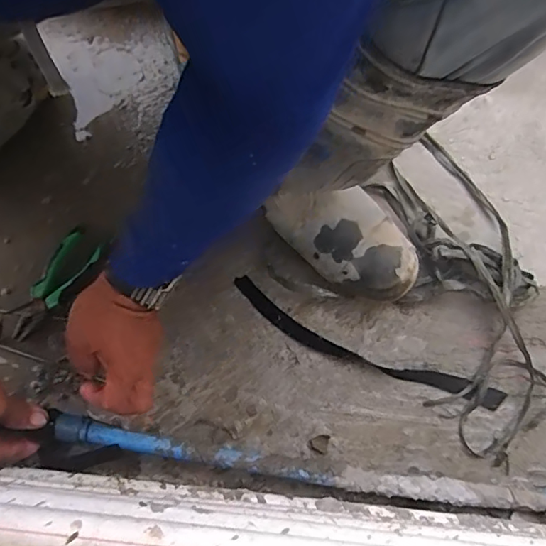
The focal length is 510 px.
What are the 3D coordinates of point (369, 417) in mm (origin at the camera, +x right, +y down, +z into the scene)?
(115, 172, 608)

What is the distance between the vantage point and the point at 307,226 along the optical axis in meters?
0.613

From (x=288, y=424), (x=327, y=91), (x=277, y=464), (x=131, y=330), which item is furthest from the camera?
(x=288, y=424)

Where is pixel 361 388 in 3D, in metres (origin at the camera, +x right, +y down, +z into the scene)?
(0.107, 0.140, 0.617)

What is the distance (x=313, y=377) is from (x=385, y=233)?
195mm

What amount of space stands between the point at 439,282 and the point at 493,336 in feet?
0.331

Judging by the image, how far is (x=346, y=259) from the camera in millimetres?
605

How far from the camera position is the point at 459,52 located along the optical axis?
34.0 centimetres

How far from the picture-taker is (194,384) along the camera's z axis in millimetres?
619

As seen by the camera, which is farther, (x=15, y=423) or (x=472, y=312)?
(x=472, y=312)

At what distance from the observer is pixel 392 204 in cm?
69.6

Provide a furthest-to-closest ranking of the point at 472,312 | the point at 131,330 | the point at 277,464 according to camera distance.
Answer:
1. the point at 472,312
2. the point at 277,464
3. the point at 131,330

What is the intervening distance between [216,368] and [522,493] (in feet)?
1.199

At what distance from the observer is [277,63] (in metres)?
0.292

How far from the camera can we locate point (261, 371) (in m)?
0.623

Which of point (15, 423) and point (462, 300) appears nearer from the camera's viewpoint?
point (15, 423)

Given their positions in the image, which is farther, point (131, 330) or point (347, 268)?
point (347, 268)

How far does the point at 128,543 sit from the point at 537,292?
560 mm

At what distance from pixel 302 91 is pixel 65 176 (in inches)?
19.80

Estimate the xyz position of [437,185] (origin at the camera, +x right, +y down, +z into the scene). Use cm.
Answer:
(23.1, -12.2, 71.2)

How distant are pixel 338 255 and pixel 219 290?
16.3 cm

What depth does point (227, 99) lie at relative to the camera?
1.040ft

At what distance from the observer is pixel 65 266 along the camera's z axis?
2.146 feet
